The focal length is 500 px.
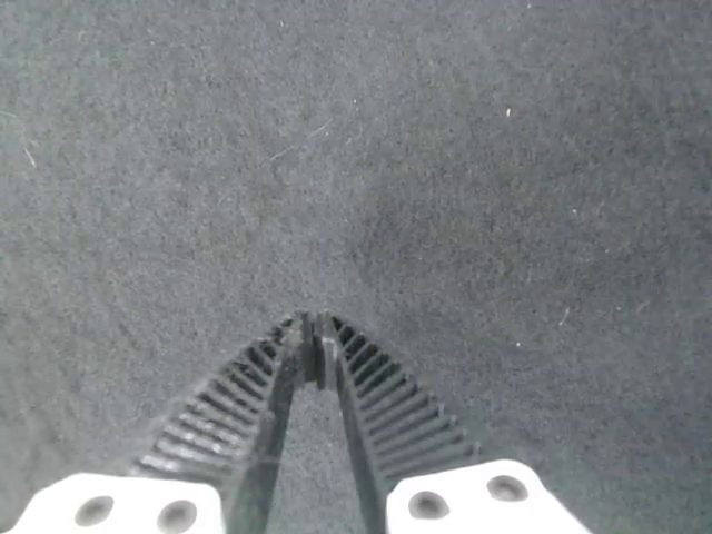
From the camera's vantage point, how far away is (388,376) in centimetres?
10.4

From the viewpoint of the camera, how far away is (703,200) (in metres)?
0.127

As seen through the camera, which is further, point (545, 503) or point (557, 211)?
point (557, 211)

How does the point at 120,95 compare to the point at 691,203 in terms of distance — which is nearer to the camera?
the point at 691,203

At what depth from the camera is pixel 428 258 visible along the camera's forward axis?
0.140 m

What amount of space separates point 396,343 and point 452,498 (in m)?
0.071

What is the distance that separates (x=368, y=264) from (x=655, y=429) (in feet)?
0.289

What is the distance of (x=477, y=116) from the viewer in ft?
0.443

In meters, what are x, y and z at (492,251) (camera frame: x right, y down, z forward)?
(0.039, -0.002, 0.137)

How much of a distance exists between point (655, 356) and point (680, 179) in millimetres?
46

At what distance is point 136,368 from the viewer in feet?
0.526

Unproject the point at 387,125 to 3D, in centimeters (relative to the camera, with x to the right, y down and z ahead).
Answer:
(1.0, -3.7, 13.9)

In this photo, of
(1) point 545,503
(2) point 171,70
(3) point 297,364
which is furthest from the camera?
(2) point 171,70

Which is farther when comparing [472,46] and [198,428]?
[472,46]

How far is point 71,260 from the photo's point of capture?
16.1cm

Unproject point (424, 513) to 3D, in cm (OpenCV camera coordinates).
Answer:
(1.1, 3.8, 7.5)

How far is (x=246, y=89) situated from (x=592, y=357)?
0.396 feet

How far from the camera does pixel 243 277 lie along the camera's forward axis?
0.151m

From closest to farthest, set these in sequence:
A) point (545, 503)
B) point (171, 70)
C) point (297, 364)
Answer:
point (545, 503) < point (297, 364) < point (171, 70)

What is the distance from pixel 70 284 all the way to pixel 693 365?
18.2 centimetres

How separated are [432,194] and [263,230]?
0.050 m

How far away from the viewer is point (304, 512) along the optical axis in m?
0.154

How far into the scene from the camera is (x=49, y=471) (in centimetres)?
16.9
